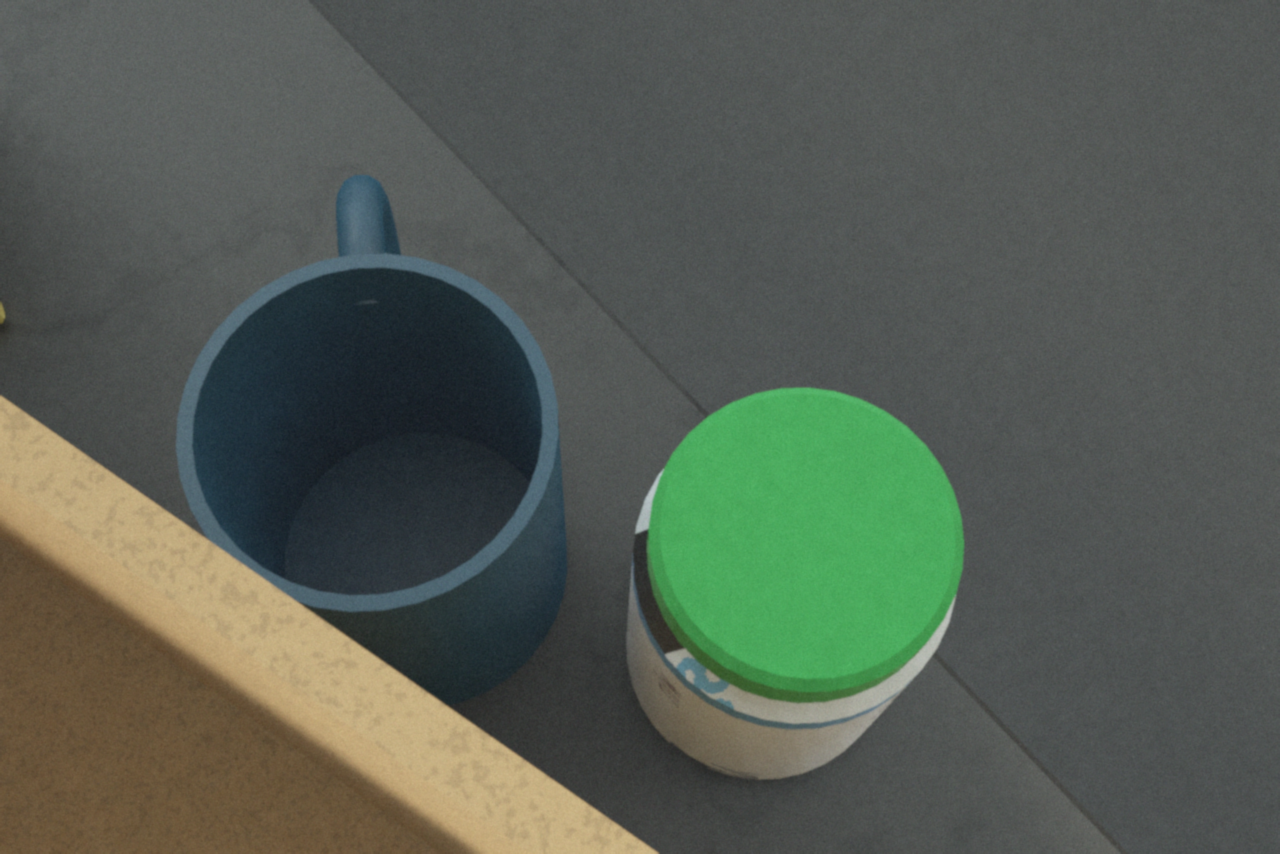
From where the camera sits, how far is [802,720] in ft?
1.012

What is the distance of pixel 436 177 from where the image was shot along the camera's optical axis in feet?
1.441

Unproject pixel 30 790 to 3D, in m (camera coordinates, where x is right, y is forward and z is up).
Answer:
(-0.141, 0.379, -0.084)

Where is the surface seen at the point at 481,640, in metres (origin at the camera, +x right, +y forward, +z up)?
(-0.033, 0.345, -0.045)

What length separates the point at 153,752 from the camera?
38.3 centimetres

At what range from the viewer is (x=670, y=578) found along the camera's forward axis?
0.974 feet

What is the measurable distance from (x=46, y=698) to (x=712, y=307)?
991 millimetres

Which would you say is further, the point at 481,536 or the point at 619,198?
the point at 619,198

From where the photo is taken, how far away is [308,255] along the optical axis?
43.0cm

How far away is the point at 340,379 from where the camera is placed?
36.7 cm

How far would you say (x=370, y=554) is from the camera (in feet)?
1.310

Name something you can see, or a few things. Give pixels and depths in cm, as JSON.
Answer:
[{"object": "mug", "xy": [386, 456], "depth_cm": 40.8}]

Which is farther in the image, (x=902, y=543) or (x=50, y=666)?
(x=50, y=666)

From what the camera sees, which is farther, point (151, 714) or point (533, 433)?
point (151, 714)

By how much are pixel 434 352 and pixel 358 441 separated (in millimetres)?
55

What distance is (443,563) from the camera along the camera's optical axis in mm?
399

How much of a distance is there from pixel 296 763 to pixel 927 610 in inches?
6.48

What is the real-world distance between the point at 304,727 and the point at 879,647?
0.105m
